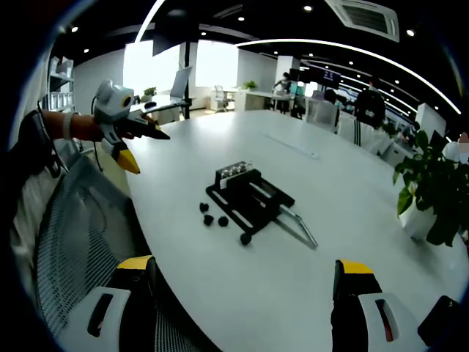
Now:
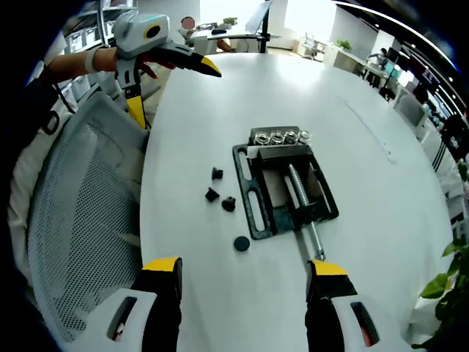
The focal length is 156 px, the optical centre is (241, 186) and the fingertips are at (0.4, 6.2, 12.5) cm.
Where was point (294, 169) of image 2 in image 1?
[253, 183]
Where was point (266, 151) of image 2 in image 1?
[231, 180]
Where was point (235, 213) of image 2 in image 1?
[229, 225]
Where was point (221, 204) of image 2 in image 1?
[218, 223]
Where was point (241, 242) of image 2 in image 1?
[244, 236]
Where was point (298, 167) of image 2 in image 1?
[255, 182]
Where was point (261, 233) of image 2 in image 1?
[253, 229]
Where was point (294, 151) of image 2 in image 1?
[248, 174]
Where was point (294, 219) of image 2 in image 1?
[269, 214]
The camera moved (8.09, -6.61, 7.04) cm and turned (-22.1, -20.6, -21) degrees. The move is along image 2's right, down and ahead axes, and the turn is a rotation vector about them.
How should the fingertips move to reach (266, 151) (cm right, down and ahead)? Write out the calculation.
Match in image 1: (231, 180)
Lens distortion: small
With the camera's turn undone = (231, 180) rotated by (22.1, 20.6, 21) degrees = (305, 122)
Shift in x = 305 - 266 = 39 px
Pixels from centre = 305 - 241 = 64 px
Depth = (focal length · move right - pixels from centre · move ahead) / shift = (156 · 8.09 - 64 · 7.04) / 39 = (1262.04 - 450.56) / 39 = 811.48 / 39 = 20.8 cm
Right of the camera ≈ 3.3 cm
Down from the camera ≈ -4.8 cm
Offset = (right, down, depth) - fingertips = (3.3, -4.8, 20.8) - (0.4, 6.2, 12.5) = (2.9, -11.0, 8.3) cm
Between the fingers? no
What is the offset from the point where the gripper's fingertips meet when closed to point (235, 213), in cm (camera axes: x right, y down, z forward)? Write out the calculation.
Match in image 1: (229, 225)
Lens distortion: small
With the camera's turn undone = (229, 225) rotated by (22.1, 20.6, 21) degrees = (283, 168)
Shift in x = 283 - 235 = 48 px
Pixels from centre = 283 - 241 = 42 px
Depth = (focal length · move right - pixels from centre · move ahead) / shift = (156 · 8.09 - 42 · 7.04) / 48 = (1262.04 - 295.68) / 48 = 966.36 / 48 = 20.1 cm
Right of the camera = (x - centre x) · depth / focal length = (235 - 241) · 20.1 / 156 = -0.8 cm
Down from the camera = (y - centre y) · depth / focal length = (213 - 186) · 20.1 / 156 = 3.5 cm
Offset = (right, down, depth) - fingertips = (-0.8, 3.5, 20.1) - (0.4, 6.2, 12.5) = (-1.2, -2.7, 7.6) cm
Between the fingers? no
